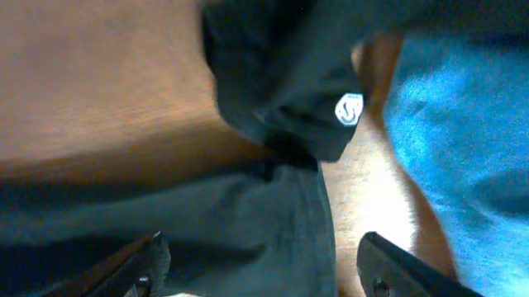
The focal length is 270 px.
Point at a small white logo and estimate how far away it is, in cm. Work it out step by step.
Position in the image: (348, 110)
Opposite edges: (349, 93), (349, 125)
Size in pixels = 125 - 93 = 32 px
Physical size ~ 1.9 cm
Distance from the camera = focal length * physical size / size in pixels = 270 * 1.9 / 32 = 16.0 cm
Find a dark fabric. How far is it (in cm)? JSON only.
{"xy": [243, 221], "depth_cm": 19.6}
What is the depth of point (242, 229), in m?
0.198
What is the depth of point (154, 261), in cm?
8.7
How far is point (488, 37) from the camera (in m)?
0.111
